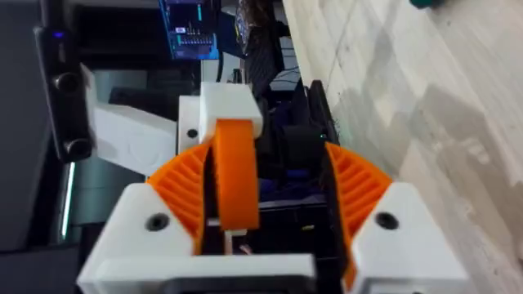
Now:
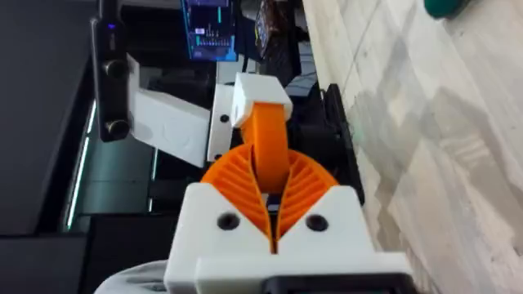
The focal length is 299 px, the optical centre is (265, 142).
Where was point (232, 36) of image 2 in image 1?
[214, 33]
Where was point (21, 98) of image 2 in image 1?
[0, 110]
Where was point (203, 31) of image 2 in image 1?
[183, 30]
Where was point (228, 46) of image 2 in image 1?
[211, 44]
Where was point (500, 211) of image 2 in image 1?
[502, 220]
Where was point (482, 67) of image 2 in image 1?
[474, 60]
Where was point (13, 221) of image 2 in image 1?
[1, 238]
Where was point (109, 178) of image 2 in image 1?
[100, 185]
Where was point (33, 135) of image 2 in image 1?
[15, 148]
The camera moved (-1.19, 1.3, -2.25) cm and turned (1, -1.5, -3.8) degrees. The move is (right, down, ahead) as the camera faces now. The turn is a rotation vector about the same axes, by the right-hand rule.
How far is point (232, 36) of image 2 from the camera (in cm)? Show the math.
Same point in image 1: (214, 33)
Lens distortion: small
With the camera's turn undone = (214, 33) rotated by (-1, 1.5, 3.8) degrees = (229, 36)
Disparity in x = 229 - 232 = -3 px, too small to triangulate
Estimated depth ~ 157.5 cm
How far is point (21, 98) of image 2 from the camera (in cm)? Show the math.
Same point in image 1: (0, 110)
Lens distortion: small
With the camera's turn undone = (0, 110) rotated by (-1, 1.5, 3.8) degrees = (17, 99)
Disparity in x = 17 - 21 = -4 px, too small to triangulate
Estimated depth ~ 184.7 cm
